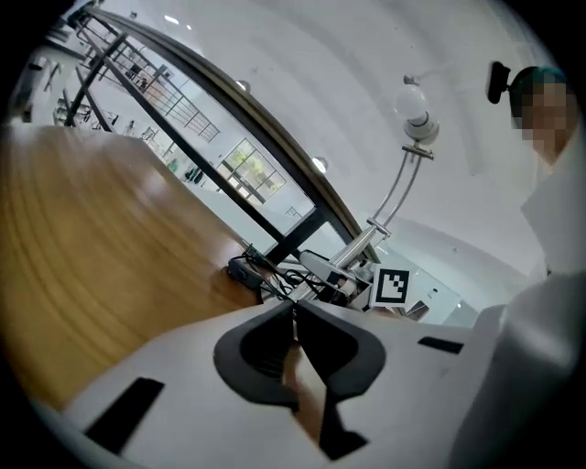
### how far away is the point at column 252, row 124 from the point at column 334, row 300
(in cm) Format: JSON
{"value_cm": 46.5}

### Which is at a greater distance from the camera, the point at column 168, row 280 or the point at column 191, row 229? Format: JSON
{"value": "point at column 191, row 229"}

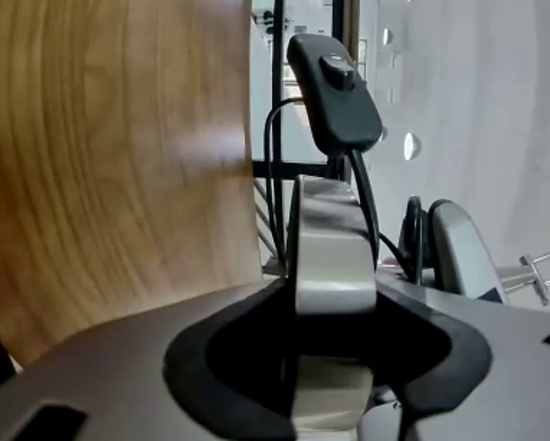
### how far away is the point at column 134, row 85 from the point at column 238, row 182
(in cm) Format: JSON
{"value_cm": 34.2}

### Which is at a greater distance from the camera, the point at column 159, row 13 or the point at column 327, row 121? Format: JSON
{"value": "point at column 159, row 13"}

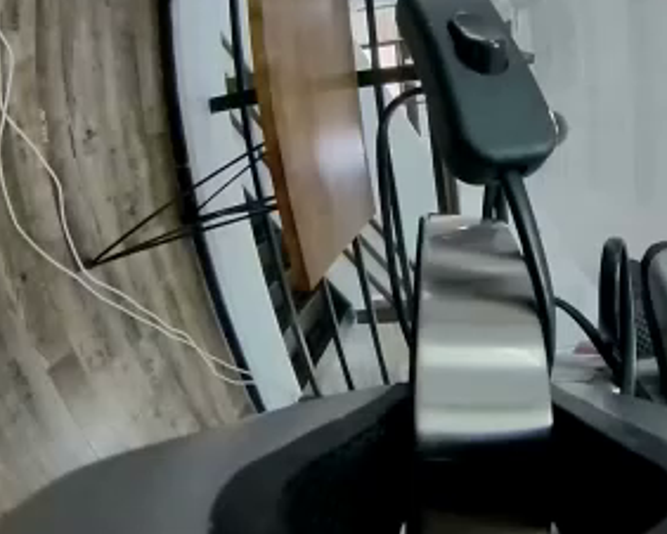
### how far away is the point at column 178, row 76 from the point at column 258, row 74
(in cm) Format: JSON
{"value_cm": 87.6}

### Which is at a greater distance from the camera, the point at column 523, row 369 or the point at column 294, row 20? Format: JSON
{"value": "point at column 294, row 20"}

